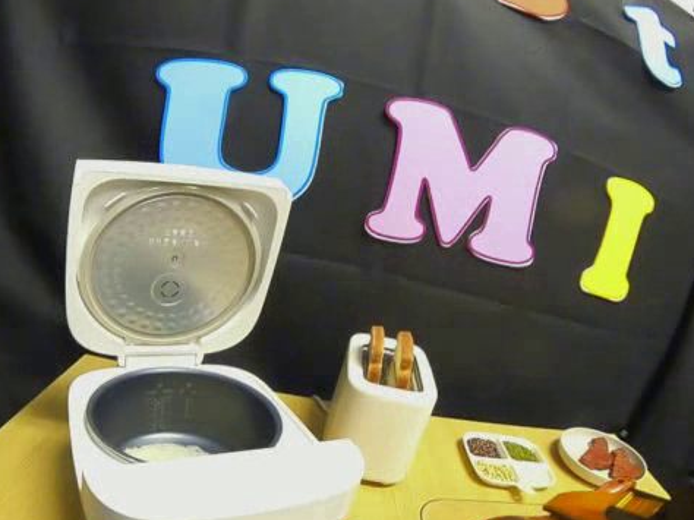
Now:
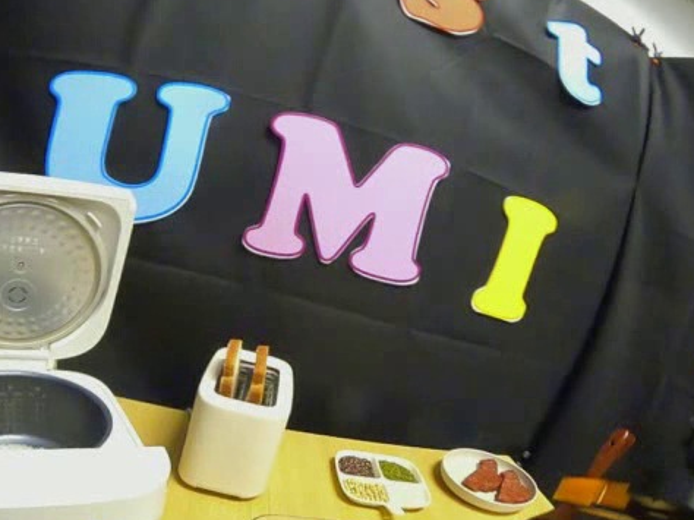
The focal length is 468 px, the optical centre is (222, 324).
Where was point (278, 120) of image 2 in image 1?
[393, 106]
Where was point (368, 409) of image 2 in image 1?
[490, 391]
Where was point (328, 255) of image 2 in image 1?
[448, 239]
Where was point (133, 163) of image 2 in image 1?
[251, 151]
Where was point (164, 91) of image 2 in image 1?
[276, 78]
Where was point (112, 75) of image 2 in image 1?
[220, 62]
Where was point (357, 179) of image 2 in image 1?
[473, 163]
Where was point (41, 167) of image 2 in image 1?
[158, 157]
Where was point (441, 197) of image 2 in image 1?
[550, 179]
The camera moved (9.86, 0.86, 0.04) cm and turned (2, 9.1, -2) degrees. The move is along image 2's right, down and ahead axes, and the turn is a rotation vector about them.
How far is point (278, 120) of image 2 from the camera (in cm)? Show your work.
In image 1: (393, 106)
Lens distortion: too large to triangulate
Depth ≈ 75.8 cm
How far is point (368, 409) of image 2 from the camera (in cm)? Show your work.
In image 1: (490, 391)
Lens distortion: too large to triangulate
Depth ≈ 92.2 cm
